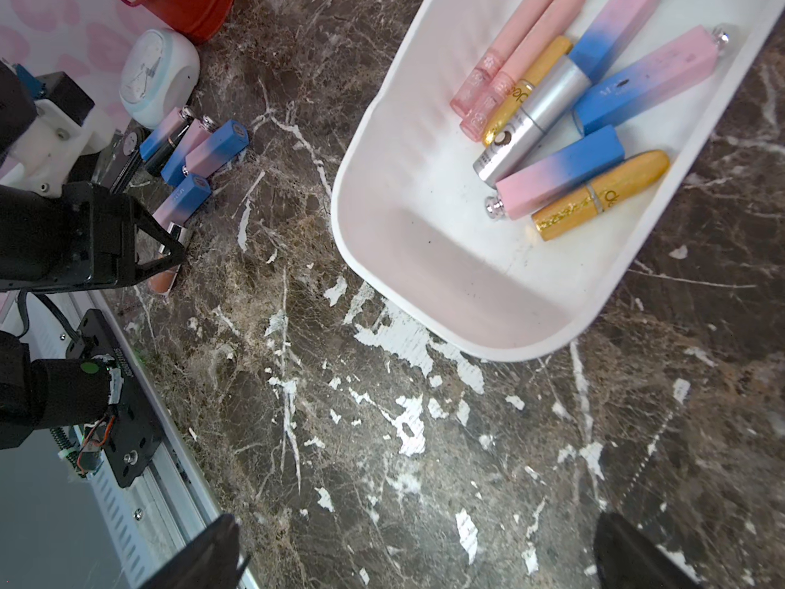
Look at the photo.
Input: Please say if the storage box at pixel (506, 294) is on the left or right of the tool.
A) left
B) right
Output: B)
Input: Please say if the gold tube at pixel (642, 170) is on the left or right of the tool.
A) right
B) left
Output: A)
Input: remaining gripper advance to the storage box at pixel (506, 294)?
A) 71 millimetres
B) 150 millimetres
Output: B)
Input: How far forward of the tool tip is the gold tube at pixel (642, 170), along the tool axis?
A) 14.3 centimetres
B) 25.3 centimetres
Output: A)
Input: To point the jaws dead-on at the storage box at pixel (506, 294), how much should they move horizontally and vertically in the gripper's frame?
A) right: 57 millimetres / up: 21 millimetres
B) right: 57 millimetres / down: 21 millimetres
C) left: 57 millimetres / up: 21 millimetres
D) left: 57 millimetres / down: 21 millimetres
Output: B)
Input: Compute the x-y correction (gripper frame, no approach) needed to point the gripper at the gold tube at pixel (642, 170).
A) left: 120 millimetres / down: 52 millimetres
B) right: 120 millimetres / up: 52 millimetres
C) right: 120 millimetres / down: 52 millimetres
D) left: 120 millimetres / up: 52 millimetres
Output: B)
